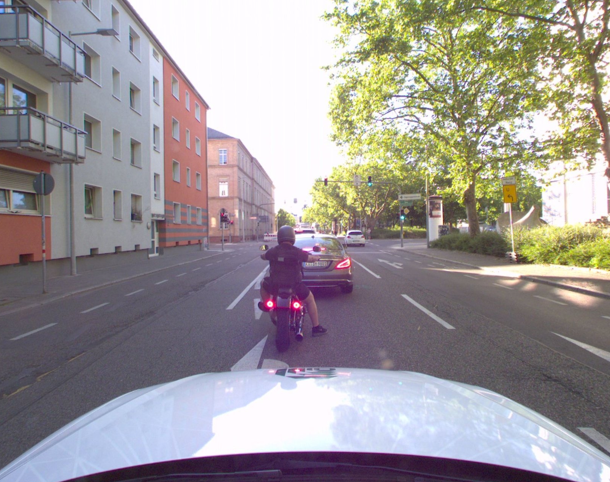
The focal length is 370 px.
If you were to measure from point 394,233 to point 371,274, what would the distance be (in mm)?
41209

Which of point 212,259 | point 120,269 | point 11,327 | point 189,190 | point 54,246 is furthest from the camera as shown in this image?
point 189,190

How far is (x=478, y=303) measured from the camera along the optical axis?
7589 mm

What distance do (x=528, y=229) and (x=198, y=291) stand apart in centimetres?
1533

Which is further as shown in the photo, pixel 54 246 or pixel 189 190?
pixel 189 190

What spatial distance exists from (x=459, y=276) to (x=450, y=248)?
38.7ft

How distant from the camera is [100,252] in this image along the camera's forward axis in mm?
15132

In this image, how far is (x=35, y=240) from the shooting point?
1150 centimetres

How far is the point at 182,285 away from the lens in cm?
1098

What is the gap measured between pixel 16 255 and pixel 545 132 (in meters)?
21.6

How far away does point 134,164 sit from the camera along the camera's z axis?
18.9 meters

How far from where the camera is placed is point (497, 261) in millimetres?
15827

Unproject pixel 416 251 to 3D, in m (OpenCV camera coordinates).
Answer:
(7.12, 0.66, 23.72)

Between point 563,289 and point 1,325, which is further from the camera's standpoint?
point 563,289

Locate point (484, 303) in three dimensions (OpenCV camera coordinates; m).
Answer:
(3.63, 1.25, 7.54)

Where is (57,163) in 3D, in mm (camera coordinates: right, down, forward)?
(-8296, -2586, 12163)

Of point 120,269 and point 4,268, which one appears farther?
point 120,269

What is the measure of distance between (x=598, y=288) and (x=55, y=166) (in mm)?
16324

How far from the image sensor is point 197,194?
28.7 metres

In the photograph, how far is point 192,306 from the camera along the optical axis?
777 centimetres

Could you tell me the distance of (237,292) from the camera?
935 centimetres

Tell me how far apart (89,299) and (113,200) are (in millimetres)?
8465

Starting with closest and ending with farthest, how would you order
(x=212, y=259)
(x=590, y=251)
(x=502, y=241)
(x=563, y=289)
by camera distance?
(x=563, y=289) < (x=590, y=251) < (x=502, y=241) < (x=212, y=259)
